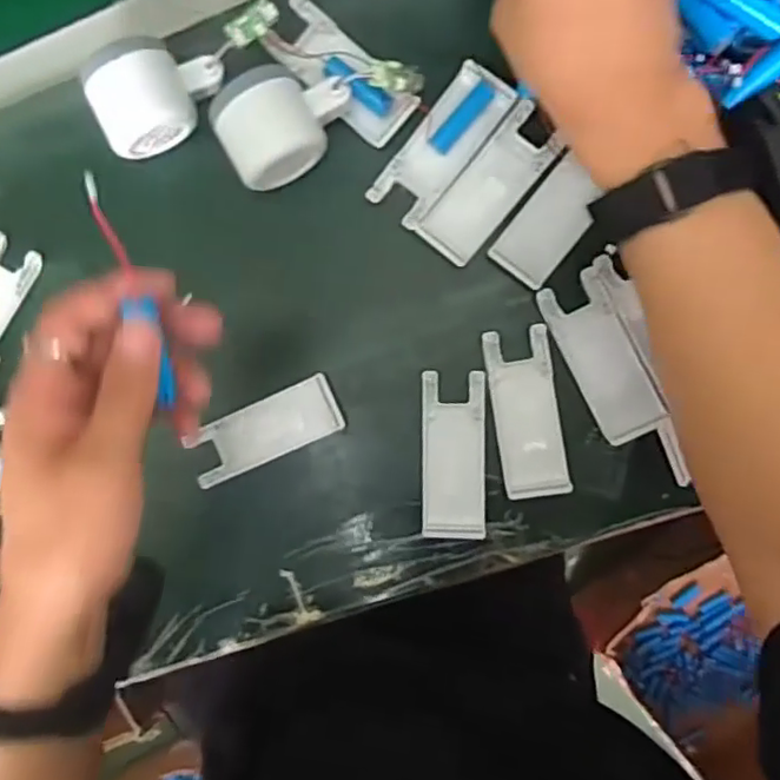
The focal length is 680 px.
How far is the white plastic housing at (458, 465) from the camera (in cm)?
43.1
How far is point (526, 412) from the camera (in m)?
0.419
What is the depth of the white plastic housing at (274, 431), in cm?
45.5
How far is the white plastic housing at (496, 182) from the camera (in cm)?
43.1
